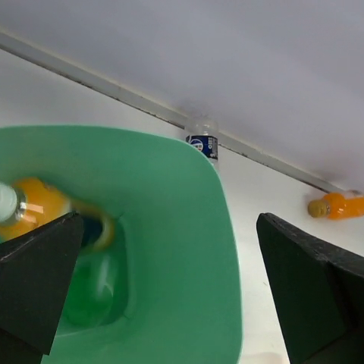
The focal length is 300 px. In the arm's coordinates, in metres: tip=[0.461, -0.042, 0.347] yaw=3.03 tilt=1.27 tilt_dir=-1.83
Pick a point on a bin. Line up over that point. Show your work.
Bin: at (186, 302)
Going straight down, the gripper lands at: (78, 267)
Offset right in the picture: about 0.079 m
Offset up in the picture: about -0.044 m
Picture right, in the arm's axes = (cos(yaw), sin(yaw)) = (cos(3.03), sin(3.03)) = (-0.994, 0.111)
Picture up, in the arm's axes = (-sin(yaw), cos(yaw)) = (-0.111, -0.994)
Move = offset right * picture right + offset up * picture up = 0.079 * (-0.994, 0.111) + (-0.044) * (-0.111, -0.994) = (-0.074, 0.053) m
Goal = tip + move = (0.461, -0.042) + (-0.074, 0.053) = (0.387, 0.011) m
Distance to move = sqrt((-0.074)^2 + 0.053^2) = 0.091 m
Lined up before moving (within 0.02 m)? 0.091 >= 0.02, so no
